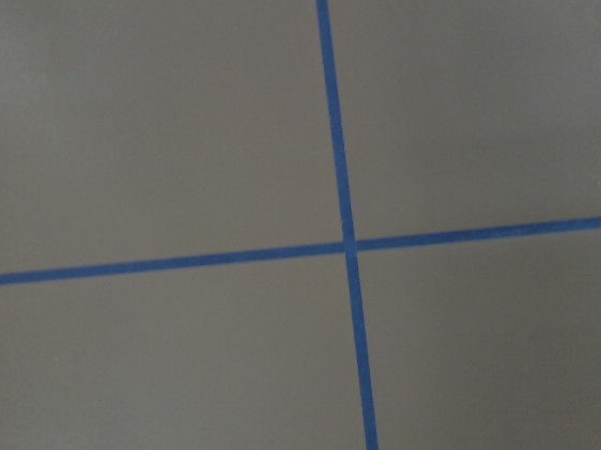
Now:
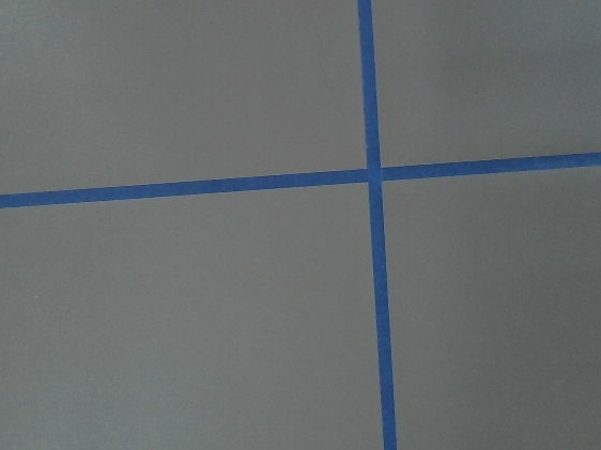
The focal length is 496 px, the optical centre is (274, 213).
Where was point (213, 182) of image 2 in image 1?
[207, 256]
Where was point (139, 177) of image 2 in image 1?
[142, 254]
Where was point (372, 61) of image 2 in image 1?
[344, 147]
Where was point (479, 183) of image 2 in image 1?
[443, 251]
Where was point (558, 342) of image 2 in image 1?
[522, 393]
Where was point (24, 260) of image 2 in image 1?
[39, 330]
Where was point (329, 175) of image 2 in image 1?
[310, 248]
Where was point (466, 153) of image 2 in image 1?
[431, 225]
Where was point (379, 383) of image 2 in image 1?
[361, 435]
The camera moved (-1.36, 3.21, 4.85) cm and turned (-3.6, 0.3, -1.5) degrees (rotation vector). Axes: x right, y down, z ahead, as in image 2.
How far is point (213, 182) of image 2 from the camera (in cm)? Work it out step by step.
Same point in image 1: (207, 256)
Lens distortion: small
Without the rotation = (207, 256) rotated by (3.6, -0.3, 1.5) degrees = (204, 223)
Parallax in y = 223 - 182 = 41 px
Pixels from centre = 223 - 213 = 10 px
Depth = (focal length · move down - pixels from centre · move ahead) / parallax = (496 · 3.21 - 10 · 4.85) / 41 = (1592.16 - 48.5) / 41 = 1543.66 / 41 = 37.7 cm
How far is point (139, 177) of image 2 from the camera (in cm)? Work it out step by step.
Same point in image 1: (142, 254)
Lens distortion: small
Without the rotation = (142, 254) rotated by (3.6, -0.3, 1.5) degrees = (139, 219)
Parallax in y = 219 - 177 = 42 px
Pixels from centre = 219 - 213 = 6 px
Depth = (focal length · move down - pixels from centre · move ahead) / parallax = (496 · 3.21 - 6 · 4.85) / 42 = (1592.16 - 29.1) / 42 = 1563.06 / 42 = 37.2 cm
